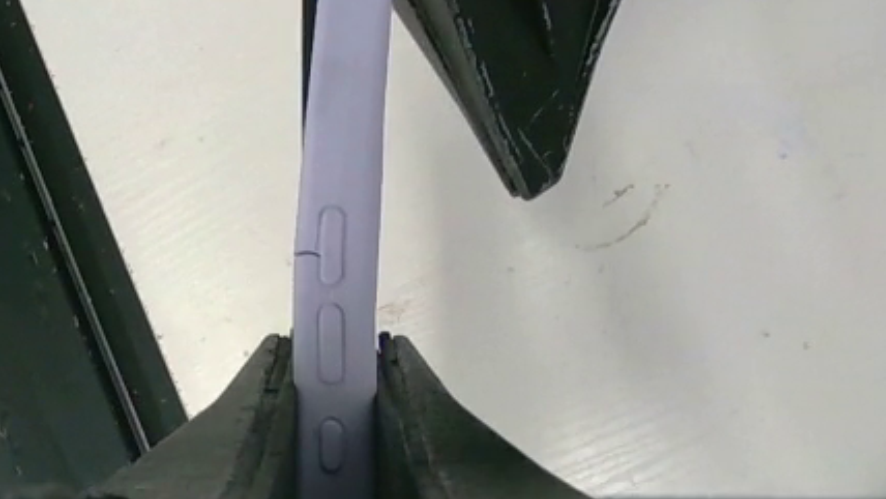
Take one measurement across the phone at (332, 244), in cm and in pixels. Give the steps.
Physical span ≈ 1.2 cm
Edges: (297, 244), (377, 246)
Span in pixels = √((377 - 297)² + (246 - 244)²) = 80 px
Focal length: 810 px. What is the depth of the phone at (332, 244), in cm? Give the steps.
Distance = focal length × physical span / span in pixels = 810 × 1.2 / 80 = 12.2 cm
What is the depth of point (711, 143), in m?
0.35
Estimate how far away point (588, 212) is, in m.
0.36
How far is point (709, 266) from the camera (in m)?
0.35
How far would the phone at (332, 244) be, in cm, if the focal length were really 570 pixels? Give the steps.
Distance = focal length × physical span / span in pixels = 570 × 1.2 / 80 = 8.6 cm
